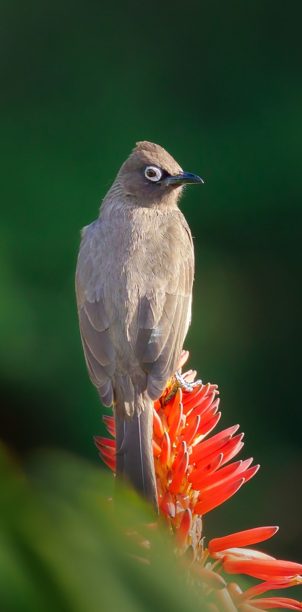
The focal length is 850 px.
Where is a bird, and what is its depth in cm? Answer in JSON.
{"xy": [137, 300], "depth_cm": 42.7}
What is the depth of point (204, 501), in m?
0.32
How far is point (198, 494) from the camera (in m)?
0.33
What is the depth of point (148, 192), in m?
0.49
